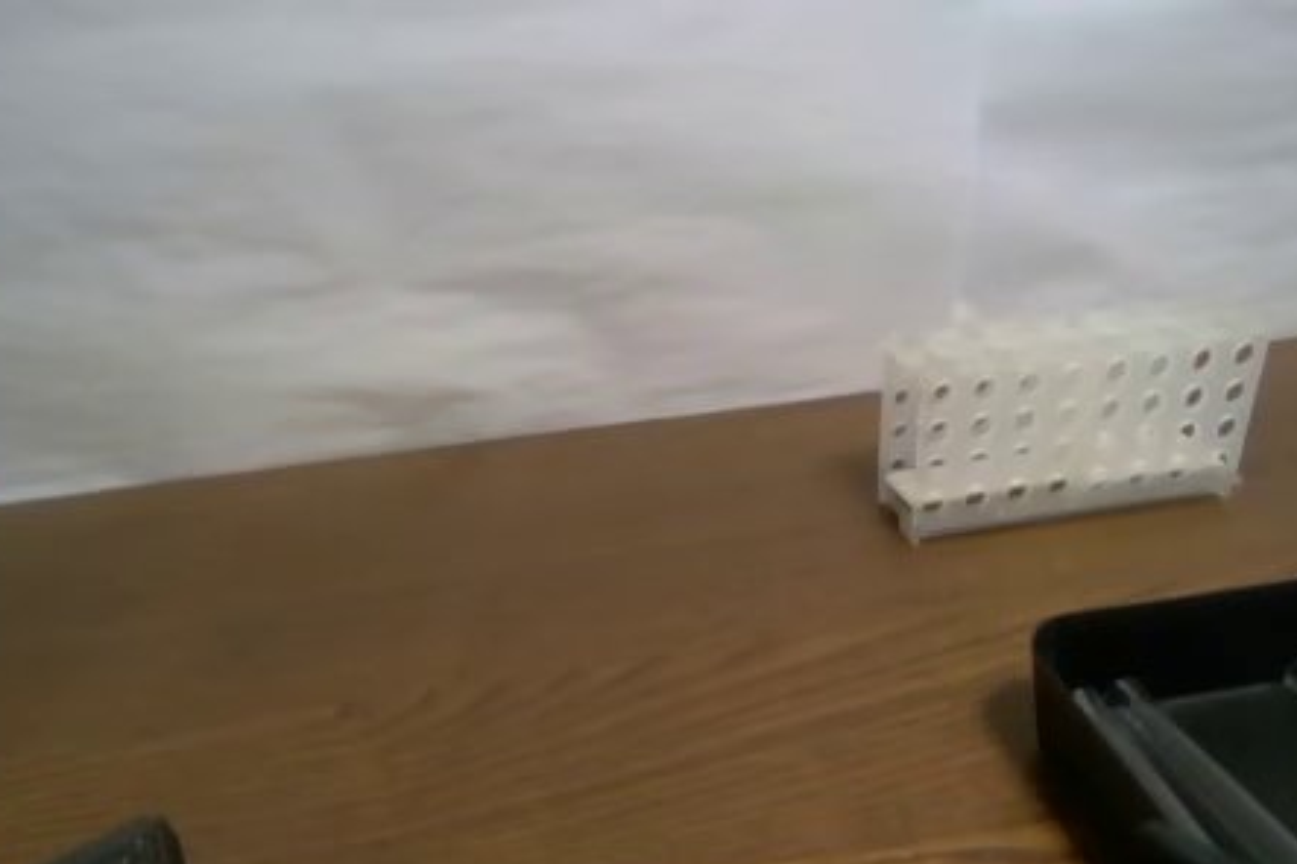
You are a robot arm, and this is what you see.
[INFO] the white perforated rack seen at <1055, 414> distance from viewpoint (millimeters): 465
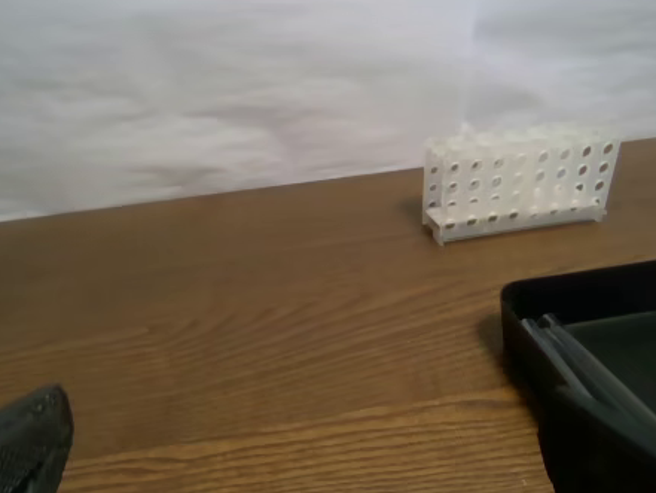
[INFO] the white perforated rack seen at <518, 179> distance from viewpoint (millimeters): 466
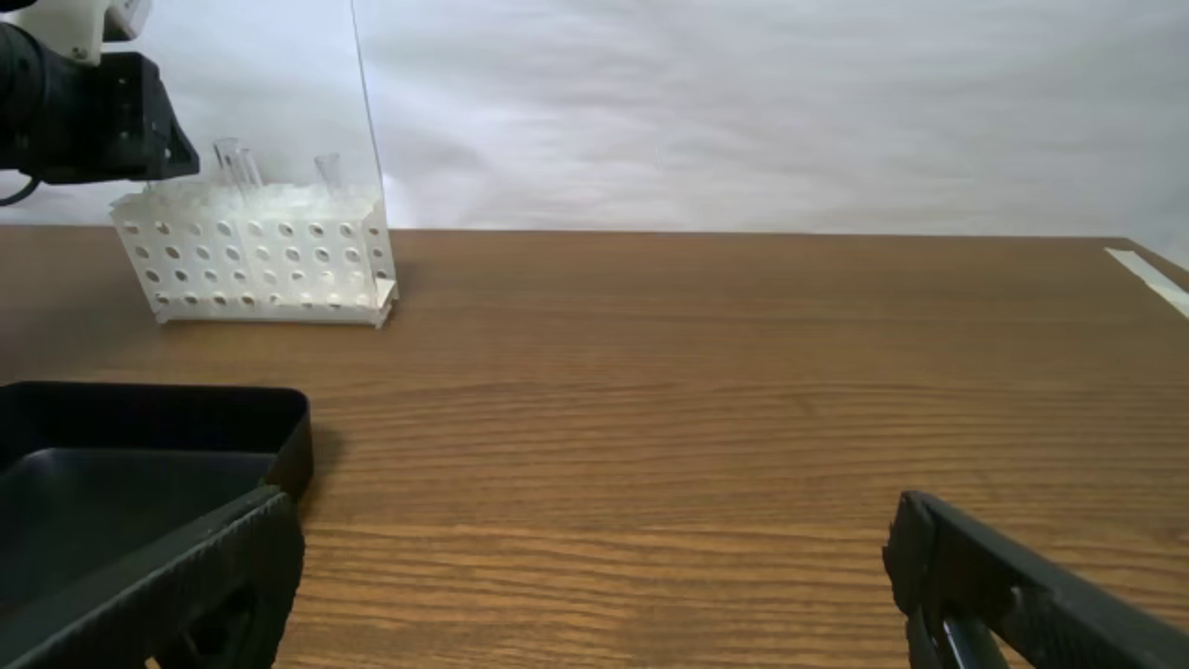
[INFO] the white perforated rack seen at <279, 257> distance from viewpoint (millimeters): 439
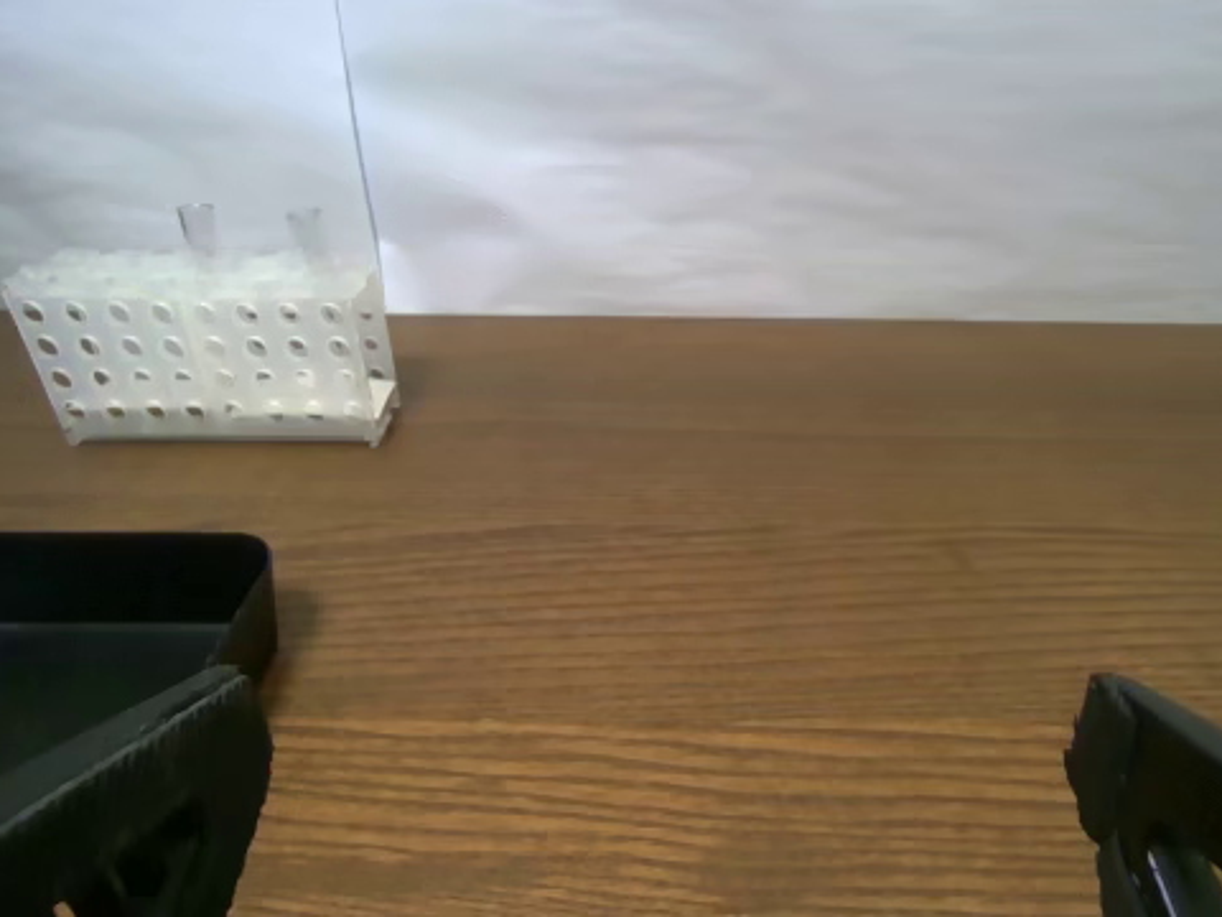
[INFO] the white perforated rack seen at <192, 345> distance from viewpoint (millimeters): 438
